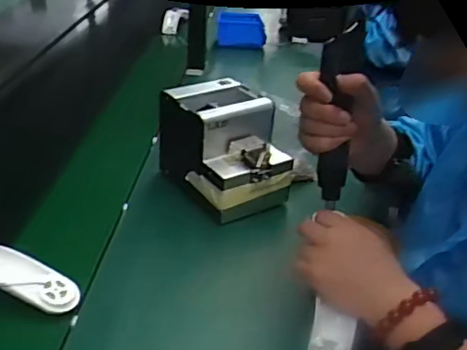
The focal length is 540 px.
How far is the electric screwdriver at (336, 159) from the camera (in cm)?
57.9
